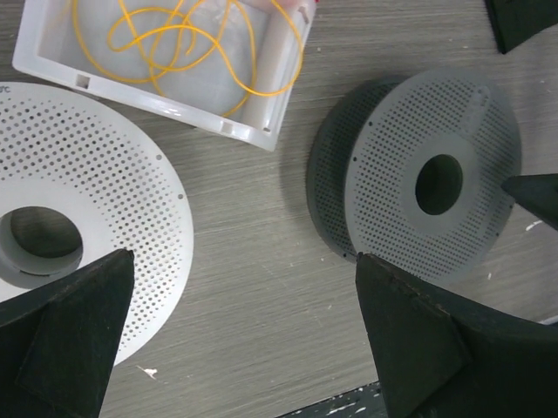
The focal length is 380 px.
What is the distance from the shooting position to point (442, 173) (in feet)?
1.179

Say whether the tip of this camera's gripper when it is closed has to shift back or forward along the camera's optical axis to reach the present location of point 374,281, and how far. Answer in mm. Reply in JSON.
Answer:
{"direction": "back", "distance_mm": 21}

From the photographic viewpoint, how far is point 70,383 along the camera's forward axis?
0.091m

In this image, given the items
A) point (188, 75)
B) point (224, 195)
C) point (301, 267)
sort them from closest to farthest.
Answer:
point (188, 75) → point (224, 195) → point (301, 267)

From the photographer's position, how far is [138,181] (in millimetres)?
238

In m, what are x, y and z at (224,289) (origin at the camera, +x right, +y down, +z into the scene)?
(-0.052, 0.076, 0.354)

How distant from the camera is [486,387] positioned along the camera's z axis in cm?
7.0

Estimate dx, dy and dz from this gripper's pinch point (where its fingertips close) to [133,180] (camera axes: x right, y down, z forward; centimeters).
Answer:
(-8.1, -3.7, 9.1)

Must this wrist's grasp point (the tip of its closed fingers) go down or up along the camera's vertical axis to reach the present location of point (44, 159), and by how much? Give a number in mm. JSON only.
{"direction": "up", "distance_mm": 48}

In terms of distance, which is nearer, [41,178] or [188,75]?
[41,178]

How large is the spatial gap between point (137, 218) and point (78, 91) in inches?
3.35

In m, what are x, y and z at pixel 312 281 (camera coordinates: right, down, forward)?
(0.034, 0.075, 0.392)

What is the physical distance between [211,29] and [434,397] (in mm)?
296

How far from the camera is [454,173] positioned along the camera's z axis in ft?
1.163

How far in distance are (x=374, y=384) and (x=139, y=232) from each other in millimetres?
355

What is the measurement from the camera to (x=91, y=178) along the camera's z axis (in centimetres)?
23.0

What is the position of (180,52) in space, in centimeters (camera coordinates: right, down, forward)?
(-7.8, -12.4, 29.3)

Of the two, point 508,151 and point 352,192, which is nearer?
point 352,192

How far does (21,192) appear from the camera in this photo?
8.37 inches

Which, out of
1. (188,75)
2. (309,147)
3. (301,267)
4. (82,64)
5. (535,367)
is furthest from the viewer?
(301,267)

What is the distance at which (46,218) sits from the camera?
276 mm

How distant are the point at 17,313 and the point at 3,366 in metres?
0.015

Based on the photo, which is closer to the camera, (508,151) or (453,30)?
(508,151)

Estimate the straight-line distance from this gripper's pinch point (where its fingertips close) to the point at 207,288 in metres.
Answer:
0.212

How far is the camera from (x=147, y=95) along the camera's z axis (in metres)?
0.221

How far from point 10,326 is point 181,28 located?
27.6cm

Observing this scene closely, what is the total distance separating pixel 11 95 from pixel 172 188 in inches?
4.15
